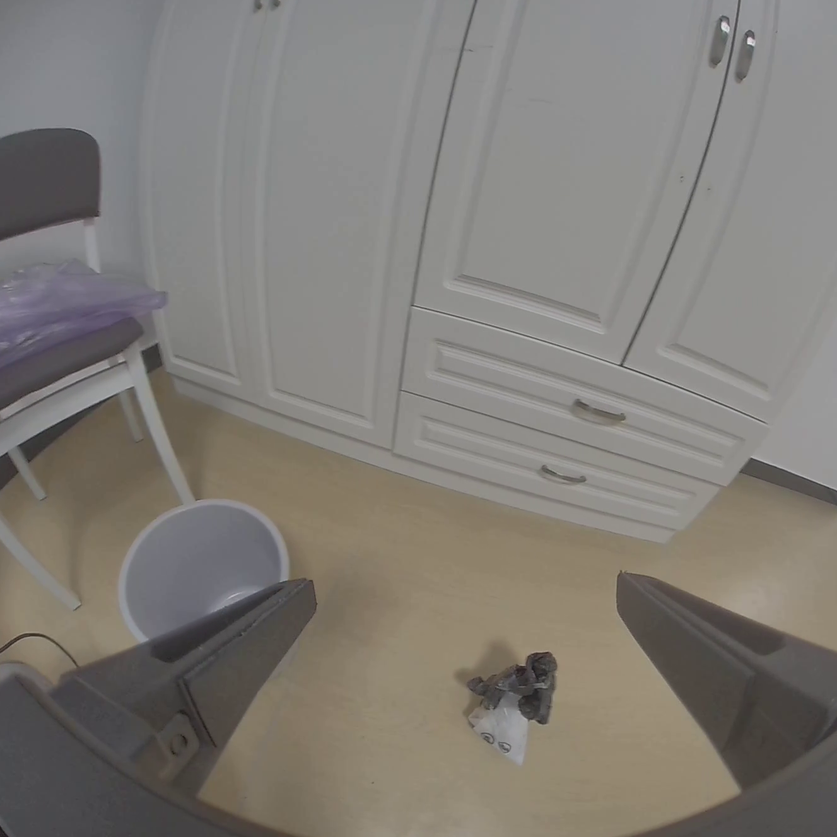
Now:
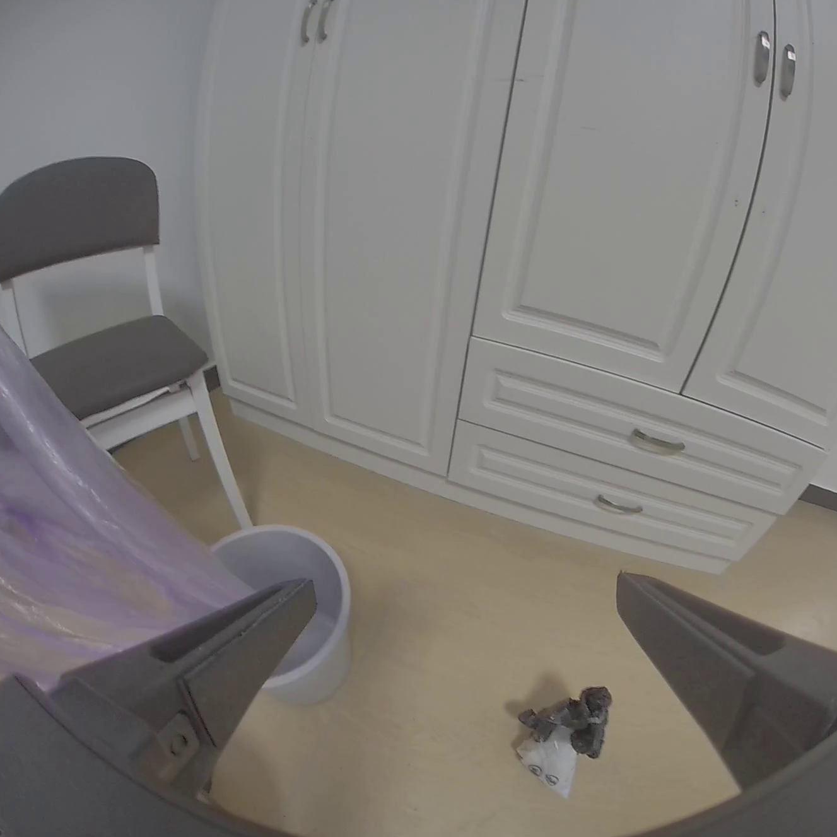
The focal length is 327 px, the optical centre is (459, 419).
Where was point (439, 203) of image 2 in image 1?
[382, 170]
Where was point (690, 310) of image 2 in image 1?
[631, 282]
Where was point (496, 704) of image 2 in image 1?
[446, 673]
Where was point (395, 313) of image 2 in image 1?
[337, 283]
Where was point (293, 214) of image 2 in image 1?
[235, 182]
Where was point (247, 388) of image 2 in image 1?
[190, 364]
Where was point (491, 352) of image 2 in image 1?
[432, 322]
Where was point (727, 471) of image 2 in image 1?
[668, 442]
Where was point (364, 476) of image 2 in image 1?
[309, 451]
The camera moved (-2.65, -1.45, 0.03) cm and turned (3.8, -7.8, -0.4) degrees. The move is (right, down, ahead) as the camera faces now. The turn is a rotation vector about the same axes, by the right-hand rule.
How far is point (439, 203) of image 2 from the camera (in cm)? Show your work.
Match in image 1: (382, 170)
Lens distortion: too large to triangulate
Estimated depth: about 49.3 cm
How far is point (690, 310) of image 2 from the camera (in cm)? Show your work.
Match in image 1: (631, 282)
Lens distortion: too large to triangulate
Estimated depth: about 45.4 cm
